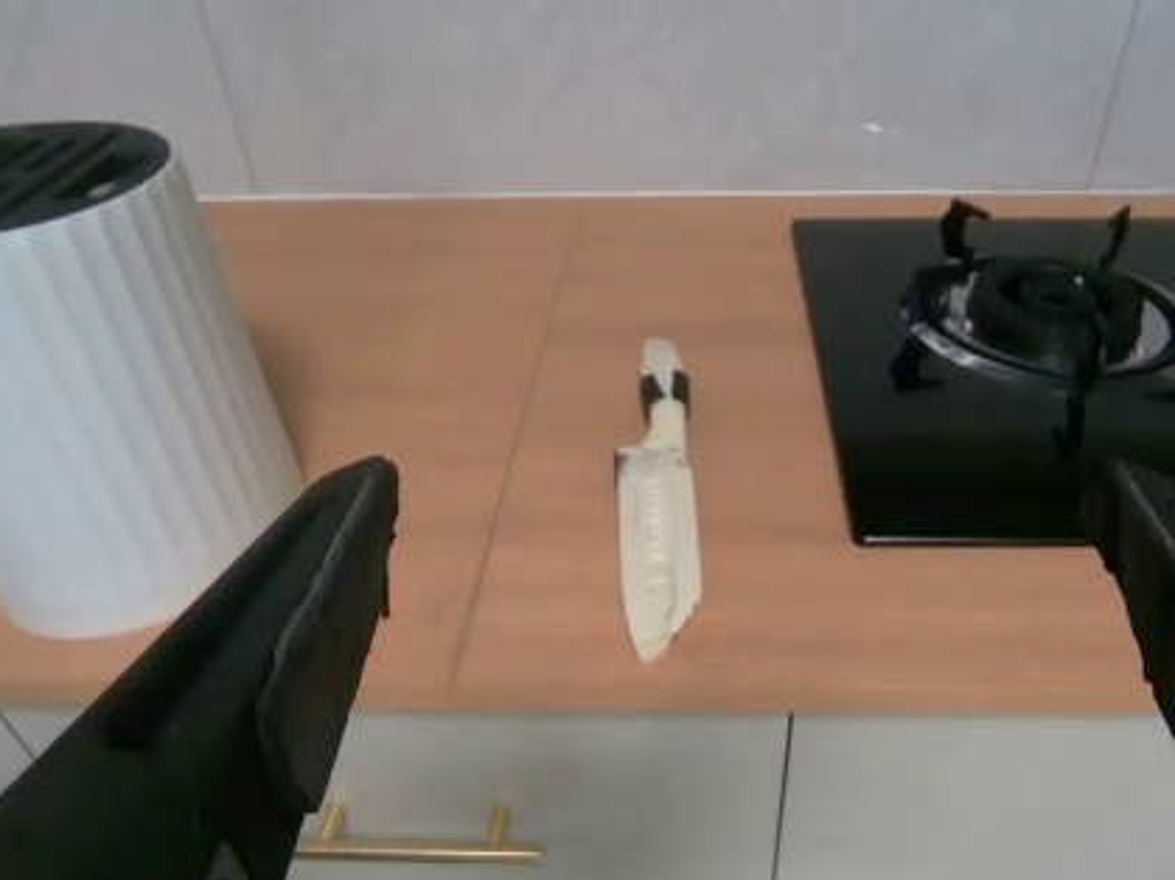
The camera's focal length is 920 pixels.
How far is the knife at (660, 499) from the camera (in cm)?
49.5
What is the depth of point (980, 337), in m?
0.645
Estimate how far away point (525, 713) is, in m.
0.411
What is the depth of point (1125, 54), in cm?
80.2
